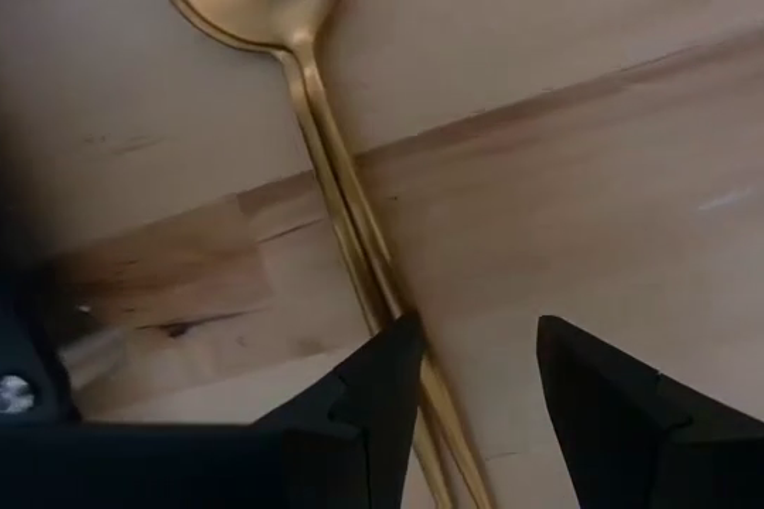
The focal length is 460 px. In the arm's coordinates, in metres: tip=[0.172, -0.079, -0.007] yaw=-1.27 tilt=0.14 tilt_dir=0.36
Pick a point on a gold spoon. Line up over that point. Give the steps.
Gold spoon: pixel (246, 23)
Spot straight below the gripper: (483, 328)
Gap right in the picture ≈ -0.052 m
Gap up in the picture ≈ 0.072 m
Picture right, in the arm's axes = (cos(yaw), sin(yaw)) = (cos(-1.27), sin(-1.27)) = (0.296, -0.955)
Picture up, in the arm's axes = (-sin(yaw), cos(yaw)) = (0.955, 0.296)
Move = gap right × picture right + gap up × picture up = -0.052 × (0.296, -0.955) + 0.072 × (0.955, 0.296) = (0.053, 0.071) m
Goal = tip + move = (0.172, -0.079) + (0.053, 0.071) = (0.225, -0.008) m
Distance to move = √(0.053² + 0.071²) = 0.089 m
Lined up before the move (within 0.02 m)? 0.089 ≥ 0.02, so no
